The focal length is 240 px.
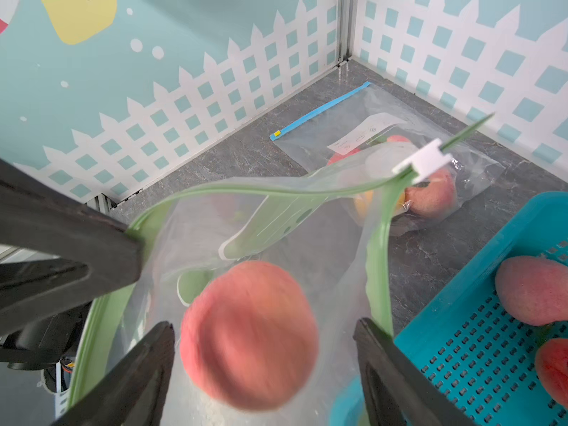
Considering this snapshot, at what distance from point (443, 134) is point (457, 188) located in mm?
129

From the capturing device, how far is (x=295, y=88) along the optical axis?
67.6 centimetres

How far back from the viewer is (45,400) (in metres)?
0.342

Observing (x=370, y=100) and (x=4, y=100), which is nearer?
(x=4, y=100)

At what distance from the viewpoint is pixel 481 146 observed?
1.495 ft

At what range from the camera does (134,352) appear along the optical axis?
7.2 centimetres

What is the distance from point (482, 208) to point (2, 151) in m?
0.822

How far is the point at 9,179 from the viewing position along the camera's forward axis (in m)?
0.058

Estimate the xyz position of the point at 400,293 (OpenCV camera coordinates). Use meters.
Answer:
(0.165, 0.107, 0.361)

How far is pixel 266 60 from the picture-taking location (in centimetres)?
56.9

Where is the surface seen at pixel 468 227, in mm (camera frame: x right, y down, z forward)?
(280, 20, 393)

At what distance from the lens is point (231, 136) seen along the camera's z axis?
0.565 metres

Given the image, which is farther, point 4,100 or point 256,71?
point 256,71

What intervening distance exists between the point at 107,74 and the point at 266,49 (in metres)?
0.340

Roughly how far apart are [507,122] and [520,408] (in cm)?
41.9

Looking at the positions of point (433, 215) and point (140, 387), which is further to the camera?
point (433, 215)

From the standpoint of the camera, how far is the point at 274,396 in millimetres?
81

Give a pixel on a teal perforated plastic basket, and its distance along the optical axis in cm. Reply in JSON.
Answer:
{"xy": [480, 350], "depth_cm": 31.9}
